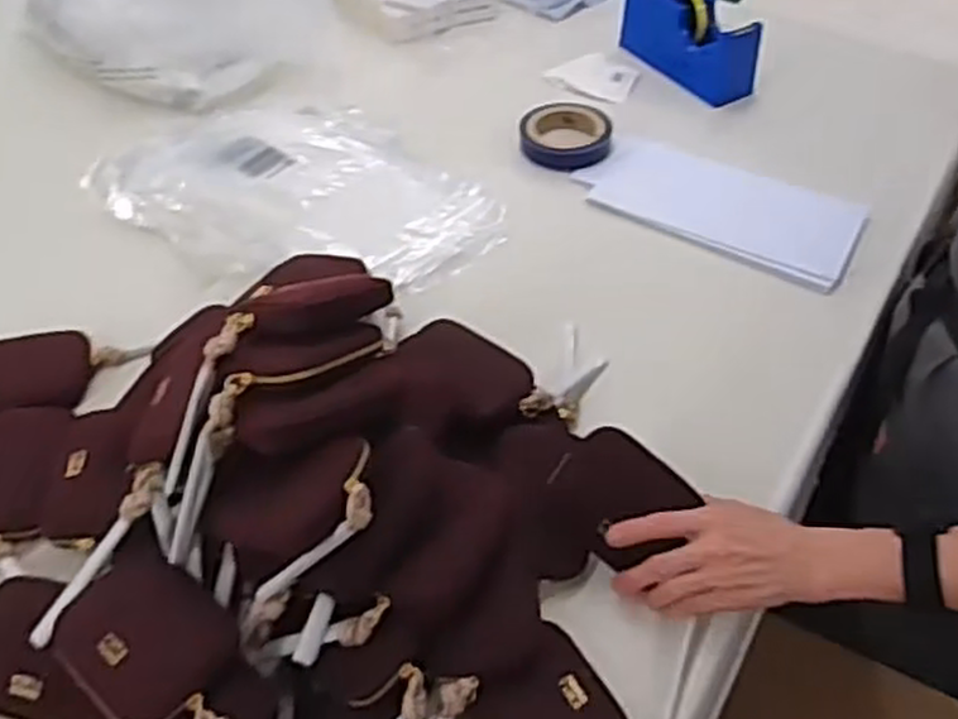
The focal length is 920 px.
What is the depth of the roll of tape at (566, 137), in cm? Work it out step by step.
Opposite edges: (519, 137), (612, 137)
True span ≈ 11.4 cm
Apparent span = 612 - 519 = 93 px
Distance = focal length · true span / apparent span = 920 · 11.4 / 93 = 112.8 cm
